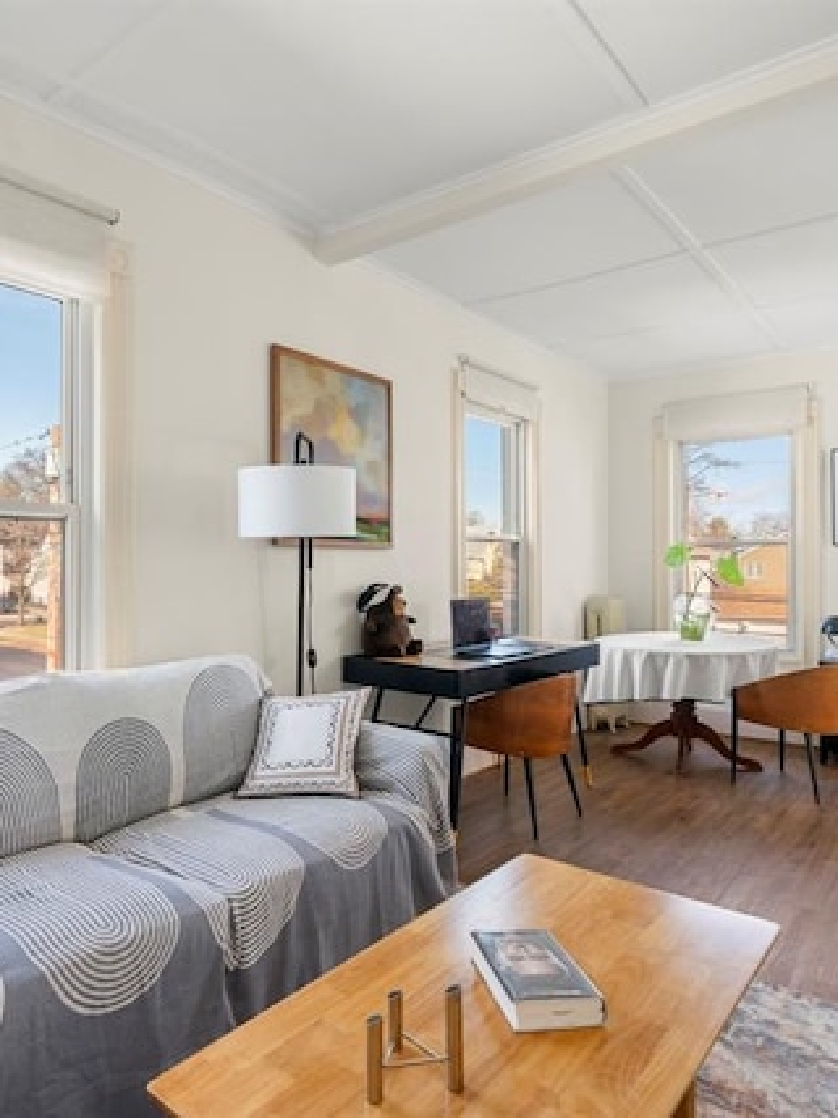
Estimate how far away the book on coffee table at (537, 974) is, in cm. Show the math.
Opposite edges: (471, 932), (604, 1023)
True size ~ 27.9 cm
Apparent size = sqrt((604 - 471)**2 + (1023 - 932)**2) = 161 px
Focal length ~ 780 px
Distance from the camera = focal length * true size / apparent size = 780 * 27.9 / 161 = 135.2 cm
